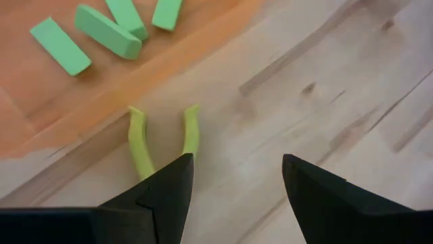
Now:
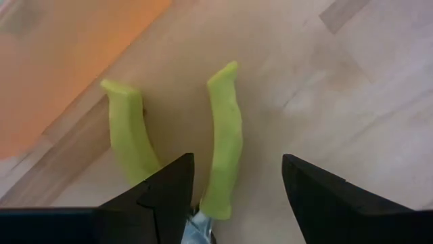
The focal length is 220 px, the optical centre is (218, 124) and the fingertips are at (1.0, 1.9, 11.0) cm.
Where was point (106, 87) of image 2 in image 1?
[131, 108]
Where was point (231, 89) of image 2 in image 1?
[195, 117]
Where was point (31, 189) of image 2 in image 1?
[58, 171]
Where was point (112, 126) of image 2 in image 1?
[131, 131]
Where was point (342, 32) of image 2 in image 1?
[249, 96]
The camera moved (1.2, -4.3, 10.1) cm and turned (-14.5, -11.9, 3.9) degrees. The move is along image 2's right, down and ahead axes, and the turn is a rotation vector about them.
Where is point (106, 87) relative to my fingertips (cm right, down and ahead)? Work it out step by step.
In image 1: (131, 108)
Lens distortion: small
Corrected for the turn = (131, 108) rotated by (14.5, 11.9, -3.9) degrees = (175, 57)
Shift in x = 175 − 106 = 69 px
Pixels from centre = 175 − 218 = -43 px
Depth = (focal length × move right − pixels from centre × move ahead) / shift = (220 × 1.2 − (-43) × 10.1) / 69 = (264 − (-434.3)) / 69 = 698.3 / 69 = 10.1 cm
Right of the camera = (x − centre x) × depth / focal length = (106 − 218) × 10.1 / 220 = -5.1 cm
Down from the camera = (y − centre y) × depth / focal length = (87 − 124) × 10.1 / 220 = -1.7 cm
Offset = (right, down, depth) − fingertips = (-5.1, -1.7, 10.1) − (1.0, 1.9, 11.0) = (-6.1, -3.6, -0.9) cm
Between the fingers? no
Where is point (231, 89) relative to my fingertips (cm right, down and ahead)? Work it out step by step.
In image 1: (195, 117)
Lens distortion: small
Corrected for the turn = (195, 117) rotated by (14.5, 11.9, -3.9) degrees = (239, 60)
Shift in y = 60 − 89 = -29 px
Pixels from centre = 60 − 124 = -64 px
Depth = (focal length × move down − pixels from centre × move ahead) / shift = (220 × (-4.3) − (-64) × 10.1) / (-29) = (-946 − (-646.4)) / (-29) = -299.6 / (-29) = 10.3 cm
Right of the camera = (x − centre x) × depth / focal length = (231 − 218) × 10.3 / 220 = 0.6 cm
Down from the camera = (y − centre y) × depth / focal length = (89 − 124) × 10.3 / 220 = -1.6 cm
Offset = (right, down, depth) − fingertips = (0.6, -1.6, 10.3) − (1.0, 1.9, 11.0) = (-0.4, -3.5, -0.7) cm
Between the fingers? no
